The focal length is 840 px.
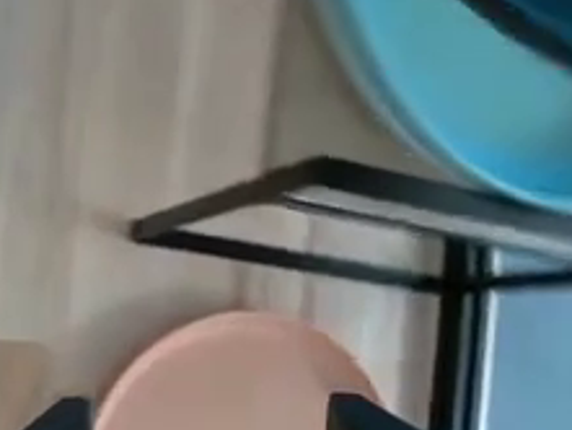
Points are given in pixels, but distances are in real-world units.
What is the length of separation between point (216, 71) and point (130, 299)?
0.441ft

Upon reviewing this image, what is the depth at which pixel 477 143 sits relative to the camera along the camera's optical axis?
1.030 ft

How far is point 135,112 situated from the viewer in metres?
0.44

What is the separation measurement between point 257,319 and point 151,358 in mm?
65

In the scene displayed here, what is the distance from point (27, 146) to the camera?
1.342 ft

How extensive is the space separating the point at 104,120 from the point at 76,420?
355 millimetres

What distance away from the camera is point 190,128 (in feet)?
1.50

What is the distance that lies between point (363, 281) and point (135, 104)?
0.551 ft

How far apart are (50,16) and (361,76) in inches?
7.95

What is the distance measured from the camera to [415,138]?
11.66 inches

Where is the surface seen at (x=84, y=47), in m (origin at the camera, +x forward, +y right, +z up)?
(0.431, -0.105, 0.086)

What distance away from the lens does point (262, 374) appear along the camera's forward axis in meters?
0.46

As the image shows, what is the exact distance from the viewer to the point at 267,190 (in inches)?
11.96

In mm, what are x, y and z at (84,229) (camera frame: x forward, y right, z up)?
(419, -103, -7)

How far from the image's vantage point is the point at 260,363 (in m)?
0.46

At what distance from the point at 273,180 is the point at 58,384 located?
0.578 ft

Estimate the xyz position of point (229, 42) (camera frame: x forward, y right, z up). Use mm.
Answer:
(475, -34, 94)

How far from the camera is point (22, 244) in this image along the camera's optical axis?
402mm
